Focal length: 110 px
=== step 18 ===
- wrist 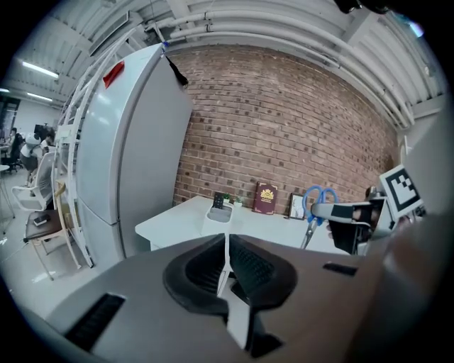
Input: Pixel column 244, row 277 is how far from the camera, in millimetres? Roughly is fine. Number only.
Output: 75
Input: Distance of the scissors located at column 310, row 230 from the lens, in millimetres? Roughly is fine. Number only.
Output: 168
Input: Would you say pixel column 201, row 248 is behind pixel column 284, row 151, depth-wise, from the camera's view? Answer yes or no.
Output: no
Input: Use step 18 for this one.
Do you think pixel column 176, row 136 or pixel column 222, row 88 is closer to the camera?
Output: pixel column 176, row 136
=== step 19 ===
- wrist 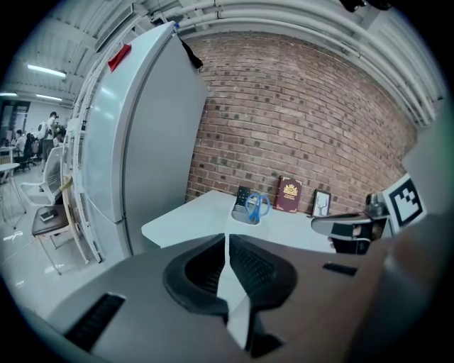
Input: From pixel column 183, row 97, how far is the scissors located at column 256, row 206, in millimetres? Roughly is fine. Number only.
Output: 646
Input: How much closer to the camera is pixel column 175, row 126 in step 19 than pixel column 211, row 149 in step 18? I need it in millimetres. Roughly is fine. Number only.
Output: 357
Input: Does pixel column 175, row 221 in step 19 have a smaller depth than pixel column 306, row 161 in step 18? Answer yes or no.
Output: yes
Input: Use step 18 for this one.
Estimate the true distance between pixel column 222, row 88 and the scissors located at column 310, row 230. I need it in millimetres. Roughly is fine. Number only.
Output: 1173
